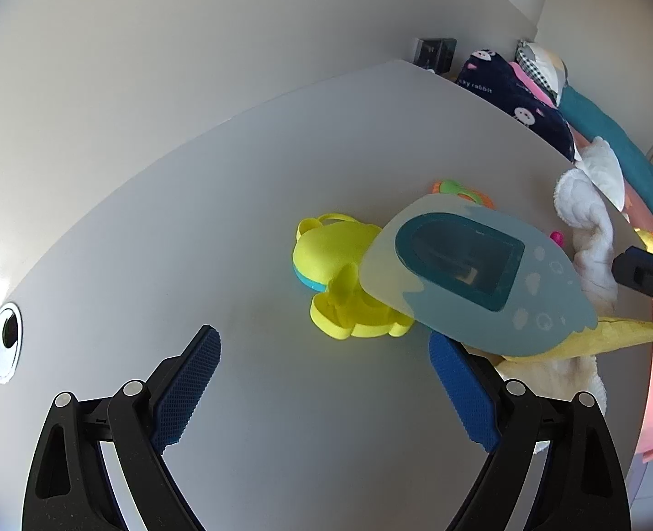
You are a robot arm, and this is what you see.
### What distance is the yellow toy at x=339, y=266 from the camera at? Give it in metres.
0.118 m

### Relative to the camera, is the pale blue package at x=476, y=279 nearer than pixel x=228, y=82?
Yes

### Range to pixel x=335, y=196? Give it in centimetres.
17.8 cm

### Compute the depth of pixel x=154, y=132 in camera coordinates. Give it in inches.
6.7 in

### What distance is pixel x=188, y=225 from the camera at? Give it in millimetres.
158 mm

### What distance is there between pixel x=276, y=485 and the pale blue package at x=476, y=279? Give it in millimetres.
122 mm

